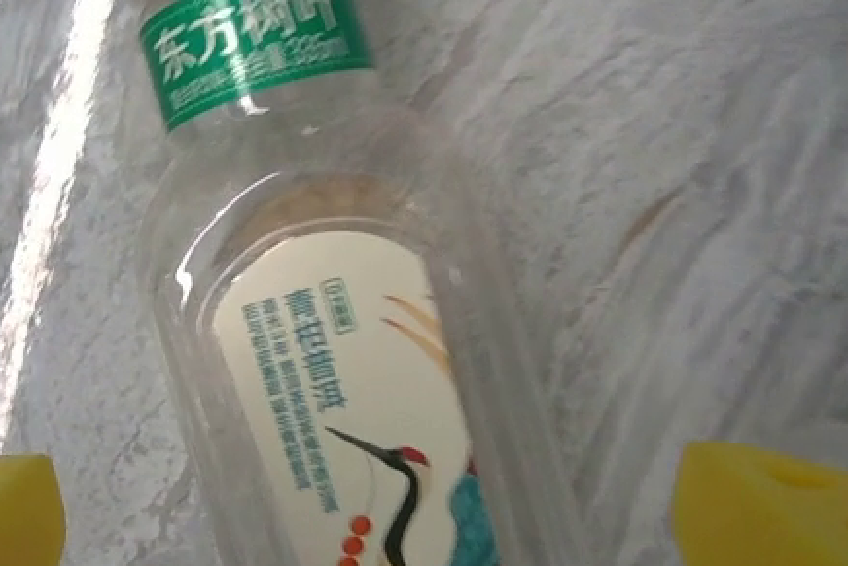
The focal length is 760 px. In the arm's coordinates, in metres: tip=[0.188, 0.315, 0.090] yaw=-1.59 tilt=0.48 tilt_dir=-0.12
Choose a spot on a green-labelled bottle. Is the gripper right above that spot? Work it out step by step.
Green-labelled bottle: pixel (319, 314)
Where the gripper would land: (360, 444)
Gap right in the image ≈ -0.005 m
Gap up in the image ≈ 0.019 m
Image right, in the arm's axes = (cos(yaw), sin(yaw)) = (cos(-1.59), sin(-1.59)) = (-0.019, -1.000)
Image up, in the arm's axes = (-sin(yaw), cos(yaw)) = (1.000, -0.019)
Move = gap right × image right + gap up × image up = -0.005 × (-0.019, -1.000) + 0.019 × (1.000, -0.019) = (0.019, 0.005) m
Target = tip + move = (0.188, 0.315) + (0.019, 0.005) = (0.207, 0.320) m
Distance to move = √(0.019² + 0.005²) = 0.01965 m
Lined up (within 0.02 m)? 0.01965 < 0.02, so yes
